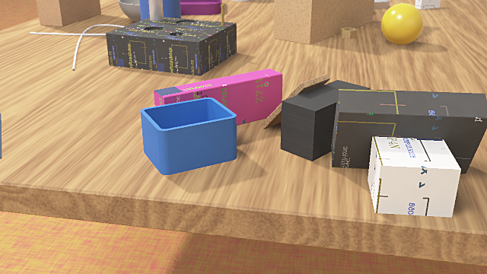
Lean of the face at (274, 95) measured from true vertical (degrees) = 0
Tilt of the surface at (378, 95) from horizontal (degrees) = 26
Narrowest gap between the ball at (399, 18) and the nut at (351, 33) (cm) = 4.8
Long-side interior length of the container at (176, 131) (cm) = 6.6
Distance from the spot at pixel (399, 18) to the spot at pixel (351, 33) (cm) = 9.9
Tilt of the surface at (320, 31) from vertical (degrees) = 0
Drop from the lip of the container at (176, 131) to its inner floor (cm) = 3.8
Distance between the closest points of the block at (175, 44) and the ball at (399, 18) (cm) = 24.4
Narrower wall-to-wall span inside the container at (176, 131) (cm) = 5.3
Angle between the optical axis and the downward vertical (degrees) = 66
